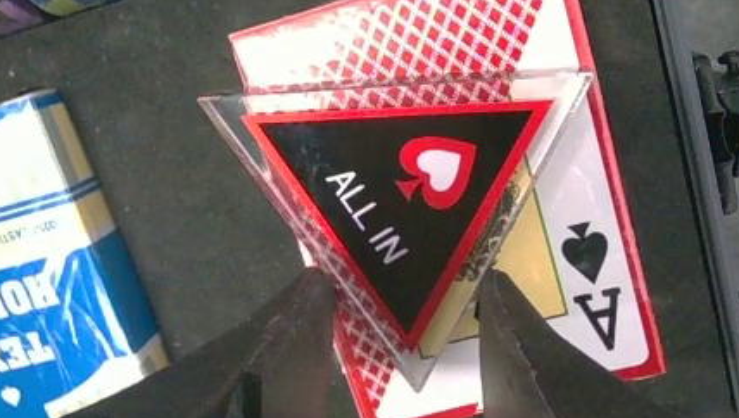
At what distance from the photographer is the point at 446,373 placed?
0.516 ft

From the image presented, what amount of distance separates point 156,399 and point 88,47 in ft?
0.32

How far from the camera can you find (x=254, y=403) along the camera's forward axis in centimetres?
8.5

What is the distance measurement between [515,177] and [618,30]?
0.120 feet

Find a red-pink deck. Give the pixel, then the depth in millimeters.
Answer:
[584,244], 146 millimeters

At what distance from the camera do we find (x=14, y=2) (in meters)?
0.15

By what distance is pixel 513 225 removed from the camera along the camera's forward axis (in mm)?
140

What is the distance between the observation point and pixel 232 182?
16.1cm

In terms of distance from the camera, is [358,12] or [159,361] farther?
[159,361]

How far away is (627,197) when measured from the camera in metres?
0.15

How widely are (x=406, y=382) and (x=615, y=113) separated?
7.0 cm

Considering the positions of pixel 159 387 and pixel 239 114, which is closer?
pixel 159 387

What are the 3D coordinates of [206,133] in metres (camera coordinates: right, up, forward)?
(-0.034, 0.016, 0.159)

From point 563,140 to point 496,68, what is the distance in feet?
0.06

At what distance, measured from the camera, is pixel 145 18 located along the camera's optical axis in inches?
6.06

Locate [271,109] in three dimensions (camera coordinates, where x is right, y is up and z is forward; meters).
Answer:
(-0.017, 0.018, 0.135)

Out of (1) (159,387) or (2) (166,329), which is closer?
(1) (159,387)

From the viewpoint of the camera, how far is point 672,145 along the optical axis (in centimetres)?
14.6
